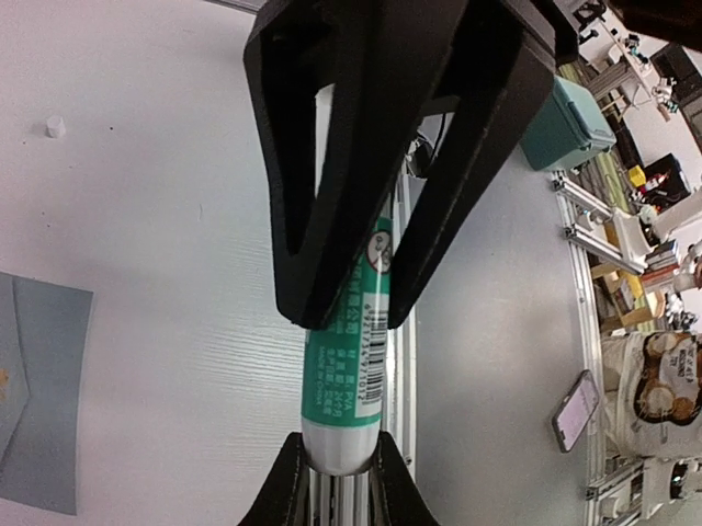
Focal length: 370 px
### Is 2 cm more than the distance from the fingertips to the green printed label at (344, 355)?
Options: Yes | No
No

